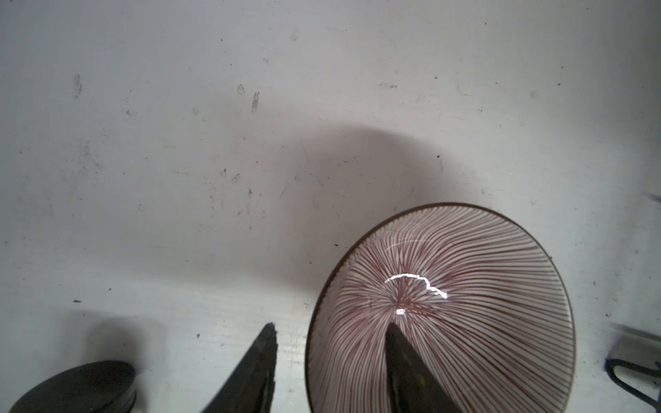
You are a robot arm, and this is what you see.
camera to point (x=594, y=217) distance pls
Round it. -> roughly 16 cm
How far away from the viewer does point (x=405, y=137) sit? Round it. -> roughly 15 cm
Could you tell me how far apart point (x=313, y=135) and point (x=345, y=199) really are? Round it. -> roughly 4 cm
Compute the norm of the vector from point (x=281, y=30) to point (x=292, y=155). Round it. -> roughly 7 cm
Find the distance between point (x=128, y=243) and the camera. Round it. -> roughly 13 cm
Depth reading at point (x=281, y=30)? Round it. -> roughly 14 cm
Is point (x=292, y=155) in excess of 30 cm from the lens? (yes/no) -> no
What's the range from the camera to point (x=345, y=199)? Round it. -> roughly 15 cm
